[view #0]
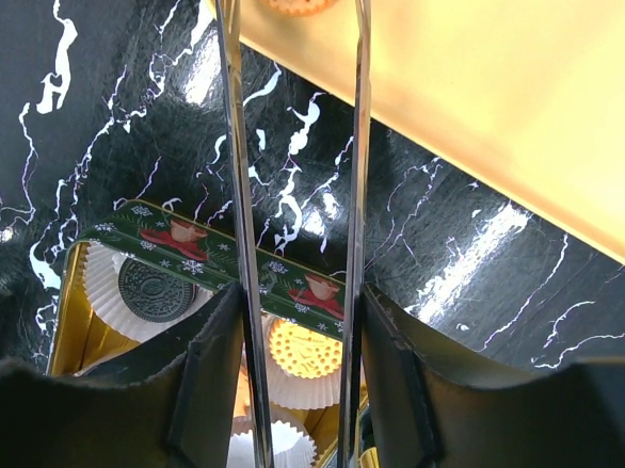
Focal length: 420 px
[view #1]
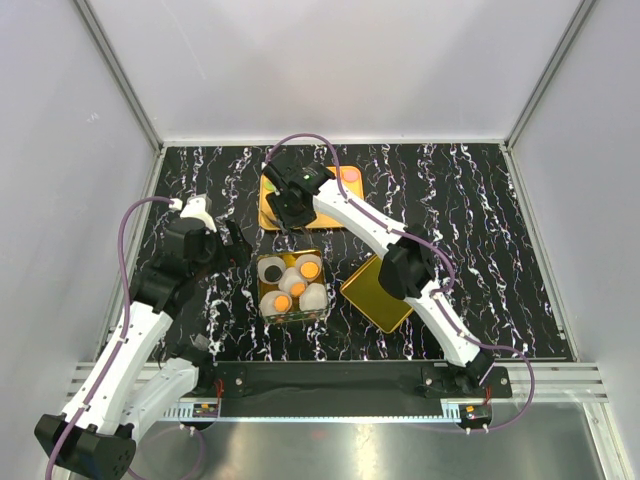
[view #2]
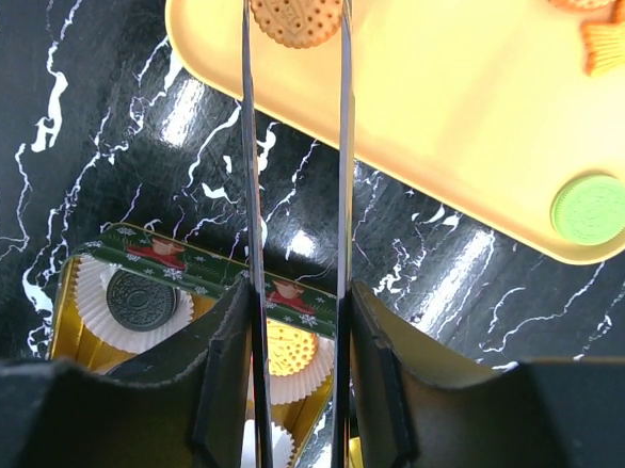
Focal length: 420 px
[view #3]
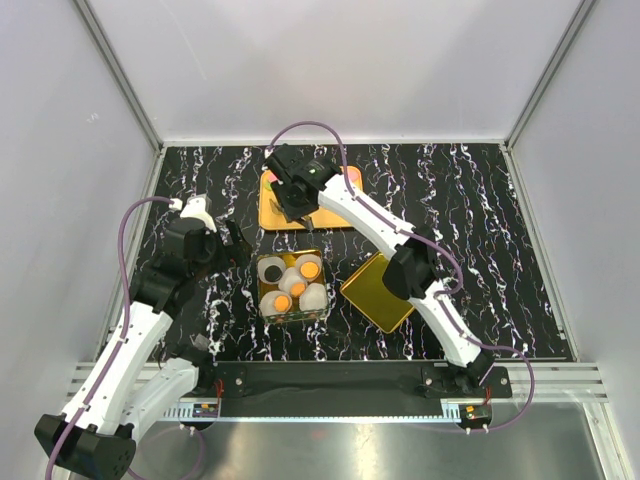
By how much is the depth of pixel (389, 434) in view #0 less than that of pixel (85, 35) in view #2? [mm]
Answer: 143 millimeters
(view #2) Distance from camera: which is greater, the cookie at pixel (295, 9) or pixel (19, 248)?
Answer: pixel (19, 248)
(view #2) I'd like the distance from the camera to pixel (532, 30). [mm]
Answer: roughly 231 millimeters
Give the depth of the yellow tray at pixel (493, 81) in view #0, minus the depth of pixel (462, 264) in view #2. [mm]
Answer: -81 millimeters
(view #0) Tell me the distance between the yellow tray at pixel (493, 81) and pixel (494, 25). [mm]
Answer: roughly 24 millimeters
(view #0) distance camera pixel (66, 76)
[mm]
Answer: roughly 213 millimeters
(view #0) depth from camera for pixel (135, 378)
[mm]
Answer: roughly 67 millimeters
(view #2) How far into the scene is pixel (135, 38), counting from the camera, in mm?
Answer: roughly 235 millimeters
